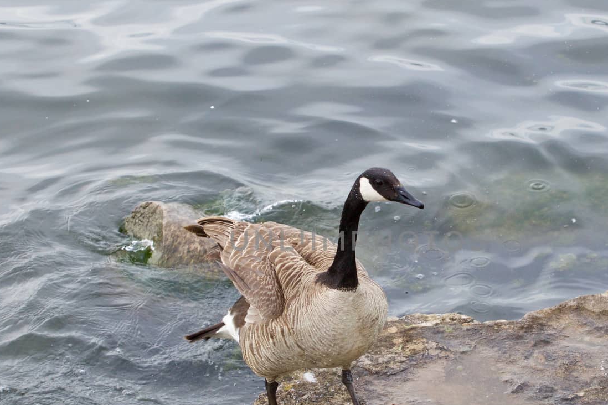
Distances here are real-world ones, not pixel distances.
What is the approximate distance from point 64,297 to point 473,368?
5.93 meters

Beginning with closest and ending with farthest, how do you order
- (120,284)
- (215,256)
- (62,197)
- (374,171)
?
(374,171)
(215,256)
(120,284)
(62,197)

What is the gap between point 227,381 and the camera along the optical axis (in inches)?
582

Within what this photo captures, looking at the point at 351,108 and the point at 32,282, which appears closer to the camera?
the point at 32,282

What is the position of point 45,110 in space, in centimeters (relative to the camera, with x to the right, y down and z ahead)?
(-356, -126, 2384)

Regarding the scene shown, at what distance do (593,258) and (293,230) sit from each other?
584 centimetres

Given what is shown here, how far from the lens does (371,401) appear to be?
11599 millimetres

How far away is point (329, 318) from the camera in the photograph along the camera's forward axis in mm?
10433

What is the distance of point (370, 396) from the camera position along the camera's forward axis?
460 inches

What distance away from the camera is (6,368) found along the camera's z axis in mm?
15051

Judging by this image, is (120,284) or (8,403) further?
(120,284)

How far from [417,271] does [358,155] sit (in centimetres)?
384

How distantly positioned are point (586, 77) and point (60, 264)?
8848mm

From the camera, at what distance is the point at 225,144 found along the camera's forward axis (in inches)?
870

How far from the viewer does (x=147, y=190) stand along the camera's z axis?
20.2 meters

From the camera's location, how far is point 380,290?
11480 millimetres

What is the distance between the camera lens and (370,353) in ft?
41.3

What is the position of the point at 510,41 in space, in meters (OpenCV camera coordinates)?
(3.01, -2.36, 25.05)

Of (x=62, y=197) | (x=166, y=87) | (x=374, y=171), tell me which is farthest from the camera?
(x=166, y=87)

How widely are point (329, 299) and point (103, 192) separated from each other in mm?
10024

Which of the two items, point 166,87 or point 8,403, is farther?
point 166,87

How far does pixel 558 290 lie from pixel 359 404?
6250 millimetres

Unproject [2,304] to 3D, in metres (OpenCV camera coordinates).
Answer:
(-2.91, 0.99, 16.70)
